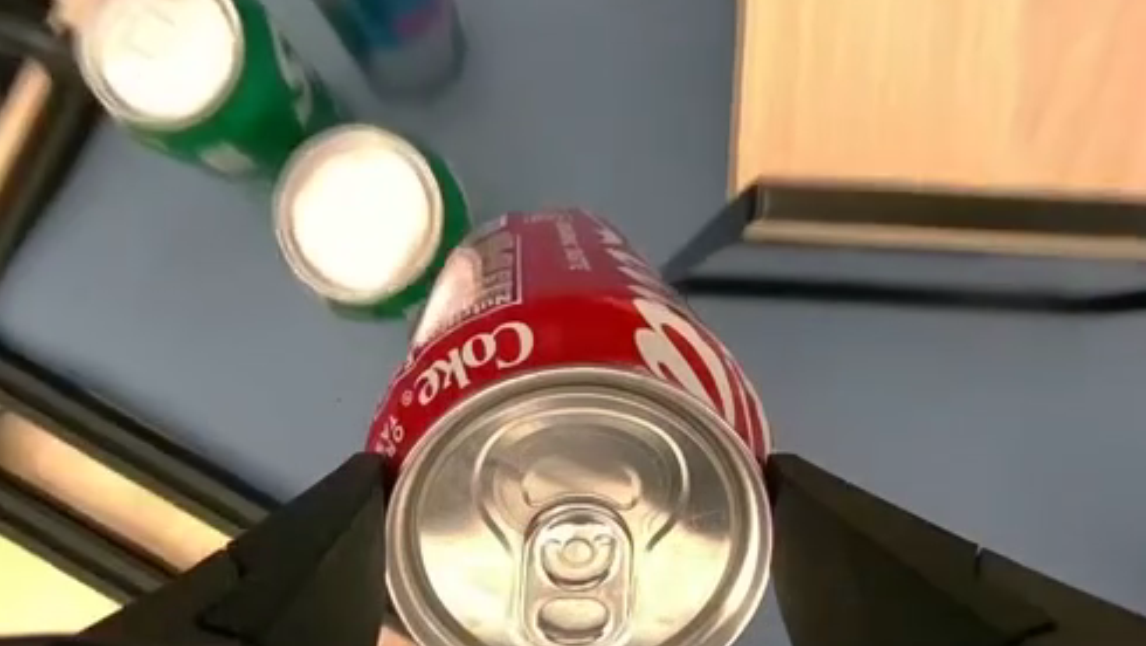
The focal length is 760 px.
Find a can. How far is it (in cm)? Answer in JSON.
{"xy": [197, 73], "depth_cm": 24.3}
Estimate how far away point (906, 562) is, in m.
0.07
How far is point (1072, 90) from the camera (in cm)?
23.1
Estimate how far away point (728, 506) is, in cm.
9.9
